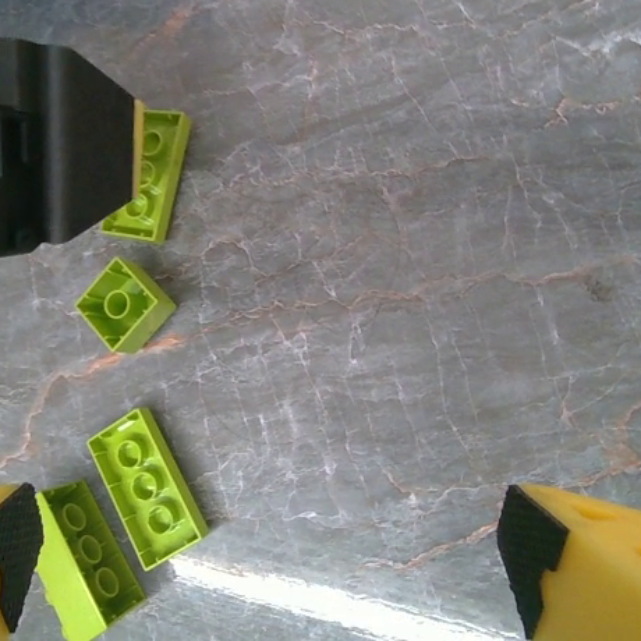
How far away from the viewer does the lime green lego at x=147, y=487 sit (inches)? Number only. 9.8
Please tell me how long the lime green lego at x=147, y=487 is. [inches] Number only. 2.5
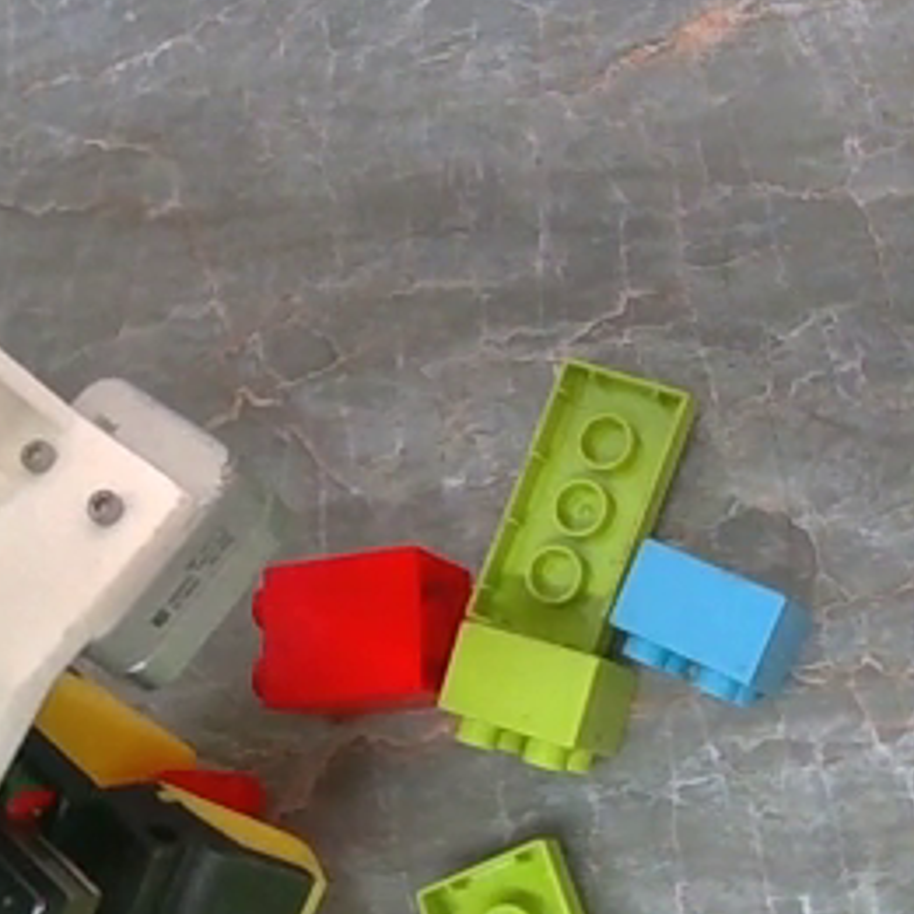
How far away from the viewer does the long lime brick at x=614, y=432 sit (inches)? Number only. 12.4
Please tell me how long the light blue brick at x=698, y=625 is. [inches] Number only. 1.5
